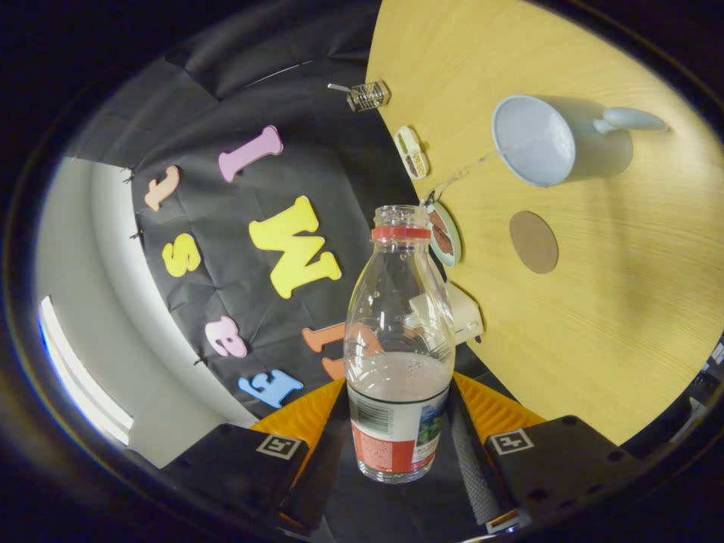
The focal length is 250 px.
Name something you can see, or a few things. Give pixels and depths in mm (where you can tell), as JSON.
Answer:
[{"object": "clear plastic bottle", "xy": [399, 332]}, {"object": "round tag", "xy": [444, 234]}, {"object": "wooden table", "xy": [629, 302]}, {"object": "round brown coaster", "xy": [533, 241]}, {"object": "pale block", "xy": [463, 313], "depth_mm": 605}, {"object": "small clear box", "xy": [366, 95]}]

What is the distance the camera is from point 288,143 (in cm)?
78.7

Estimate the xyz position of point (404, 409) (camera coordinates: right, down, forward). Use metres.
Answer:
(0.017, 0.072, 0.095)

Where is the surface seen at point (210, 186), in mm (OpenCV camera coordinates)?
(-660, -413, 849)

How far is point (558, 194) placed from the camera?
0.751 ft

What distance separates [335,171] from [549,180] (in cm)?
78.9

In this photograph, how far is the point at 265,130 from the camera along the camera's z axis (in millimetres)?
770

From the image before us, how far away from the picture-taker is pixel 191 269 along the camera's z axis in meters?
0.957

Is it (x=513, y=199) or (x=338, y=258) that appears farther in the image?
(x=338, y=258)

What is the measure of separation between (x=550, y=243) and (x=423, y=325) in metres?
0.323

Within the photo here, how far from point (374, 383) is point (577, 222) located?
31.6 centimetres

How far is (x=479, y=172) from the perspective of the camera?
38.8 cm

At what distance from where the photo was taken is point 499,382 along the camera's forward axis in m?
0.782

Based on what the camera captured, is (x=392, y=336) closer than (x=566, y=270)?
Yes

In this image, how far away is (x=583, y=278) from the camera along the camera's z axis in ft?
0.788

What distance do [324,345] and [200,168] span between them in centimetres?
104.3

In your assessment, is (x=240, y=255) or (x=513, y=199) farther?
(x=240, y=255)

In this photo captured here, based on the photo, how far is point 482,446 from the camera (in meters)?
0.057
